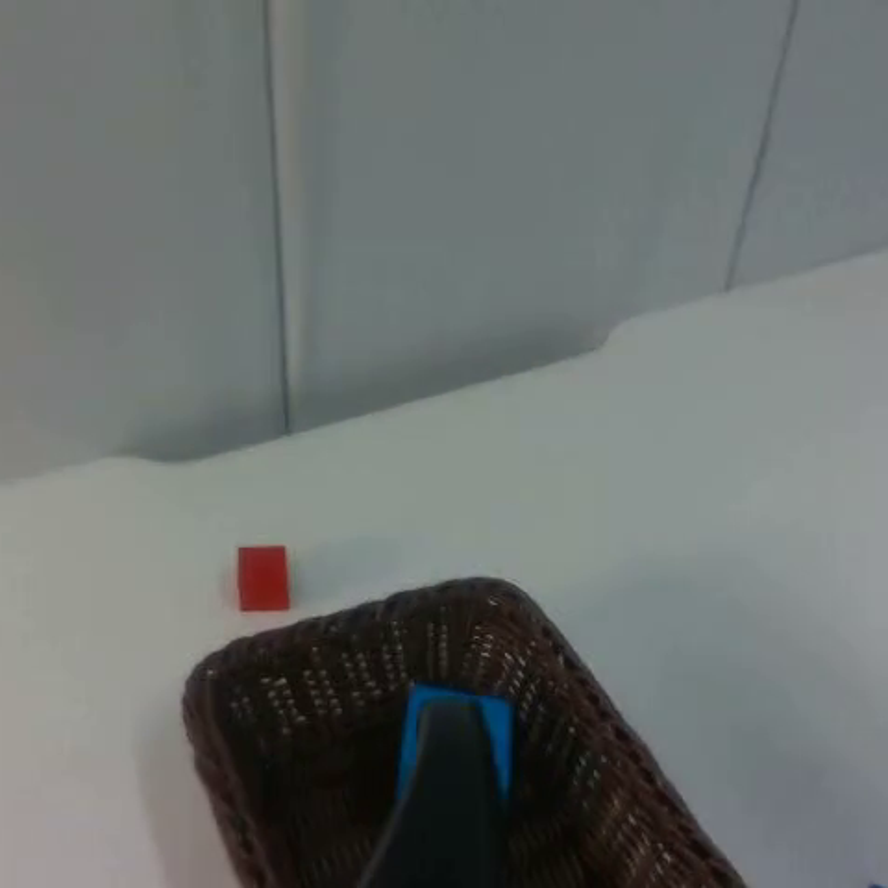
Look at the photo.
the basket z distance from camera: 0.574 m.
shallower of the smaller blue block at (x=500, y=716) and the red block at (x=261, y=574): The smaller blue block.
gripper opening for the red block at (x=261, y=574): 0.029 m.
